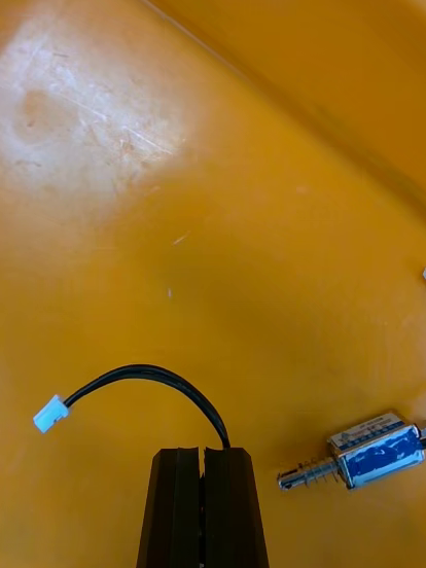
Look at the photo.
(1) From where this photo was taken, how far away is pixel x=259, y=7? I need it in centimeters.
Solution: 10.7 centimeters.
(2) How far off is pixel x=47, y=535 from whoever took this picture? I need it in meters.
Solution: 0.151 meters.
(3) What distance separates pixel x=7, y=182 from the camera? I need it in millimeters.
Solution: 131 millimeters.
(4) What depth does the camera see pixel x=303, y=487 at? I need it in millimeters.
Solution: 158 millimeters.
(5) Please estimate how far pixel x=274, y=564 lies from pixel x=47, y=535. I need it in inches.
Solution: 3.5 inches.
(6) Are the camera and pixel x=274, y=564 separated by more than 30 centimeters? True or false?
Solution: False.
